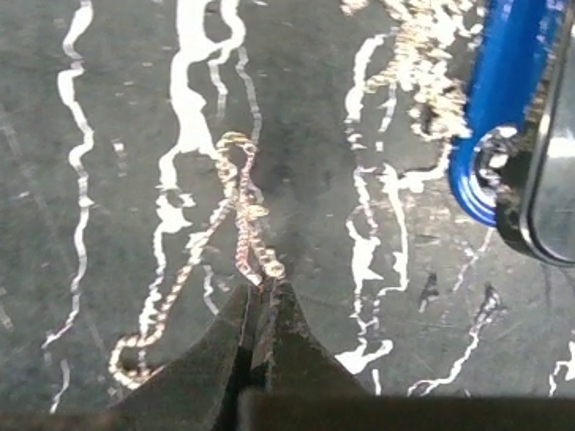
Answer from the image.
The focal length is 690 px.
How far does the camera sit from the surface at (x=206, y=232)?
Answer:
about 0.230 m
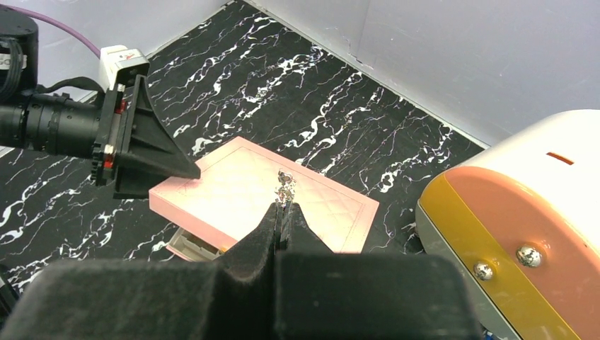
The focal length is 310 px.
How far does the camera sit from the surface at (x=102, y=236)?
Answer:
about 0.496 m
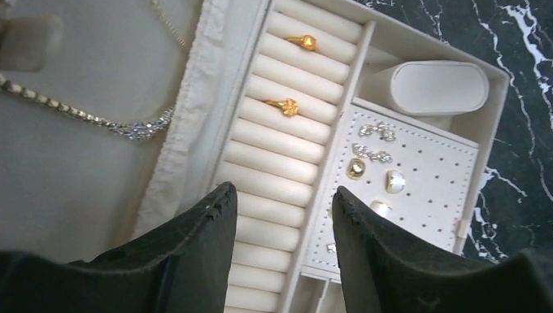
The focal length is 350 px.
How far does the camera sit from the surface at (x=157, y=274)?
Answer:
about 0.062 m
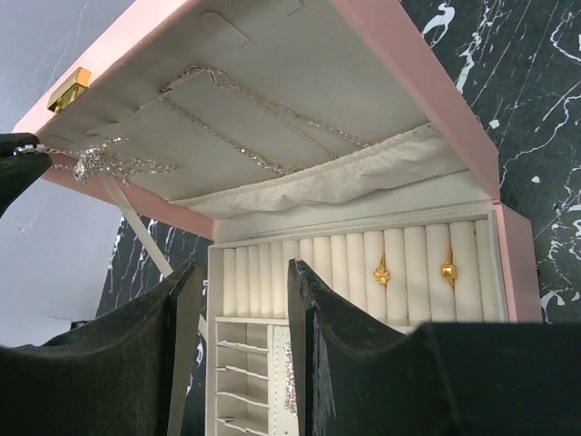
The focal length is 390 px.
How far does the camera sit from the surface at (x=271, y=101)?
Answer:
about 0.179 m
